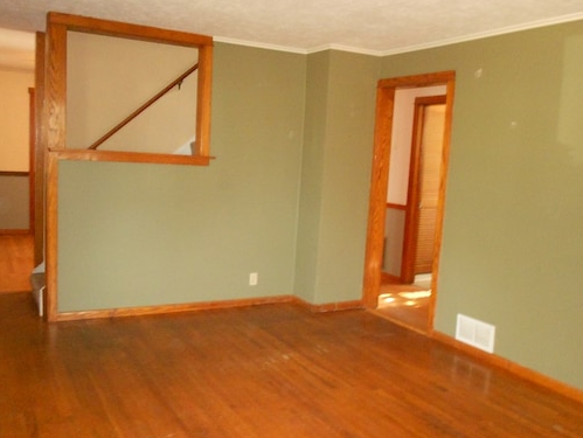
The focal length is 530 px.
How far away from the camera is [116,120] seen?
500 centimetres

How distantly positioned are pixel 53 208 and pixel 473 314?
3299mm

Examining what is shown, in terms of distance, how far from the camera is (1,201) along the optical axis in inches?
312

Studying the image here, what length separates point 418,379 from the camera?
349 centimetres

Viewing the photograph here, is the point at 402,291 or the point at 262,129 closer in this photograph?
the point at 262,129

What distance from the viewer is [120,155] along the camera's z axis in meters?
4.22

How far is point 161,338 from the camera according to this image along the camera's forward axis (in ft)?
12.9

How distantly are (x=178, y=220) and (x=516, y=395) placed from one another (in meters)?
2.87

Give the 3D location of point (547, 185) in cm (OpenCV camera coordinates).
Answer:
(167, -22, 350)

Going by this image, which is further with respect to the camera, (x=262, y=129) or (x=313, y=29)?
(x=262, y=129)

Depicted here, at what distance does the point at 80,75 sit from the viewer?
4642mm

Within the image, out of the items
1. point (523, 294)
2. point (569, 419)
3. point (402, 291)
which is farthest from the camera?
point (402, 291)

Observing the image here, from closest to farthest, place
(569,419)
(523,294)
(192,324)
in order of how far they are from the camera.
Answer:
(569,419) → (523,294) → (192,324)

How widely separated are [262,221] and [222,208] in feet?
1.37

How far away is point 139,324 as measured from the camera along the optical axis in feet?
13.9

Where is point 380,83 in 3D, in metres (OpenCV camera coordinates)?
(0.80, -1.23, 4.84)

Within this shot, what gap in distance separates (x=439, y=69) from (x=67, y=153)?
118 inches

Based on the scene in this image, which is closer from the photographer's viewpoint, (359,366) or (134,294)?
(359,366)

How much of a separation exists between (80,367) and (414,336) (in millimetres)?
2551

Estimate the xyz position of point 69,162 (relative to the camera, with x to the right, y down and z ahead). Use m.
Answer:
(-1.73, -0.44, 4.08)

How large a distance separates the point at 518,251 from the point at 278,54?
104 inches

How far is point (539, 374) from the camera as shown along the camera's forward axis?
3.54m

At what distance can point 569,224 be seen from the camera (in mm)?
3376
